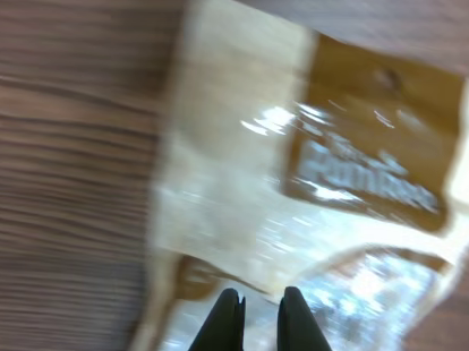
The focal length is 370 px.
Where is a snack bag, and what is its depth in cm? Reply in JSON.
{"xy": [350, 160], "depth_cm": 14.9}
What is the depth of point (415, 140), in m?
0.15
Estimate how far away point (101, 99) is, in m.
0.14
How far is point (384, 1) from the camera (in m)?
0.14
